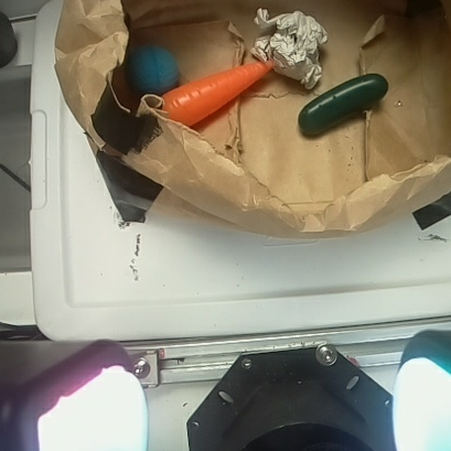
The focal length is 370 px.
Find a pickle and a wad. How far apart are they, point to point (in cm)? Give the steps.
Pickle: at (343, 104), depth: about 26.9 cm
Wad: at (292, 44), depth: about 26.3 cm
Offset in the image plane: about 5.7 cm
Depth offset = 26.9 - 26.3 = 0.6 cm
Straight-line distance = sqrt(offset in the image plane^2 + depth offset^2) = sqrt(5.7^2 + 0.6^2) = 5.7 cm
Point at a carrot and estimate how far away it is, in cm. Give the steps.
Location: (214, 93)
Edge pixels: (211, 75), (225, 105)
Apparent span = sqrt((225 - 211)^2 + (105 - 75)^2) = 33 px
Real span: about 2.5 cm
Distance = focal length * real span / apparent span = 370 * 2.5 / 33 = 28.0 cm
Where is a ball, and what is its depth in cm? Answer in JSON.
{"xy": [152, 68], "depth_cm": 27.4}
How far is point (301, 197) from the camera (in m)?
0.279
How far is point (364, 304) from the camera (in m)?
0.293
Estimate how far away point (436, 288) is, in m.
0.293
